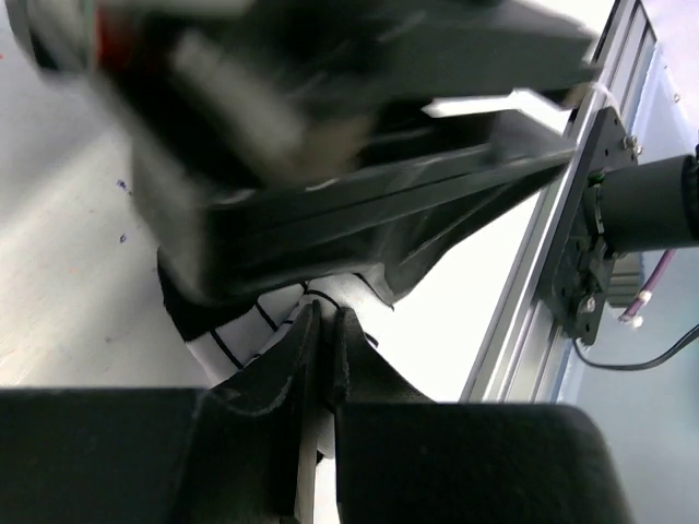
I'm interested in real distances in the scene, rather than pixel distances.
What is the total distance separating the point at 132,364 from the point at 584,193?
306 mm

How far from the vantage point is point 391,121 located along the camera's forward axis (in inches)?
2.57

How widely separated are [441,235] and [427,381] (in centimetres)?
10.6

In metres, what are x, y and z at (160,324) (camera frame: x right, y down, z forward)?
(-0.060, 0.019, 0.137)

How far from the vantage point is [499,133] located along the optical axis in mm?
92

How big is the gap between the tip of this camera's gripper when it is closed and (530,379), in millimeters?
172

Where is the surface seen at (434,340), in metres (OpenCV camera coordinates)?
(0.043, 0.038, 0.215)

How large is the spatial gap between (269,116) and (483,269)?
22.0cm

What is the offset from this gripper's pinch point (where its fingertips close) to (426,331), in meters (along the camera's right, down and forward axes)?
(0.045, 0.015, 0.062)

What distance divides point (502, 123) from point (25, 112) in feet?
0.422

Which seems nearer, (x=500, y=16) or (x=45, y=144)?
(x=500, y=16)

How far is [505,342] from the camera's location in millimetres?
249

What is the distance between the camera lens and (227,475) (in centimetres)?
4.0

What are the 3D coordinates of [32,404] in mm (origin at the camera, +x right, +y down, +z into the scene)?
(-25, 11, 34)

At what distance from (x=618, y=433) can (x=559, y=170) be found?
30.6cm

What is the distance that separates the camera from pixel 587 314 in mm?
293

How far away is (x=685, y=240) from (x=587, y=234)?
0.057 m

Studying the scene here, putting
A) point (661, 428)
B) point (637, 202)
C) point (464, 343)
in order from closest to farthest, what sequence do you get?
point (464, 343)
point (637, 202)
point (661, 428)

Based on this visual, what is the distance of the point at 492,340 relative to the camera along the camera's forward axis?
0.244 metres

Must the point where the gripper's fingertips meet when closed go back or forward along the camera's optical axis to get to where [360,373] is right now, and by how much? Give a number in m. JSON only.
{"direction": "back", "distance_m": 0.062}

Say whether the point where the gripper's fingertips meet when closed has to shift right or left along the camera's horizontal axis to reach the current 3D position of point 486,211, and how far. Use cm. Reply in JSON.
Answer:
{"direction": "right", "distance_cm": 4.6}

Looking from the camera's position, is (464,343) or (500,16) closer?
(500,16)

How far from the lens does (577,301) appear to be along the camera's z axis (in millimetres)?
287

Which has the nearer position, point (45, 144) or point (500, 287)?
point (45, 144)

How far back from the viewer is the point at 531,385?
0.860 feet

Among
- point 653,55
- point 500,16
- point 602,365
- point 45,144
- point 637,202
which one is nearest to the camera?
point 500,16

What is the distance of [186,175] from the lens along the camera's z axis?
0.143 ft
